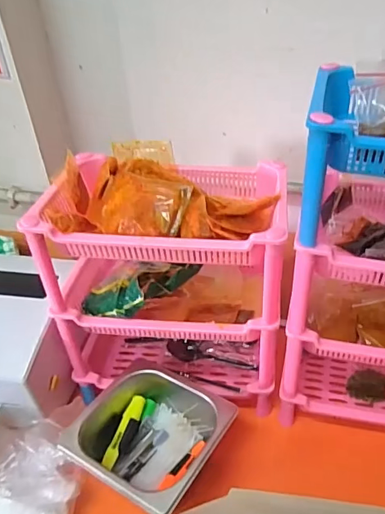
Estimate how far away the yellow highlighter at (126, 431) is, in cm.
60.8
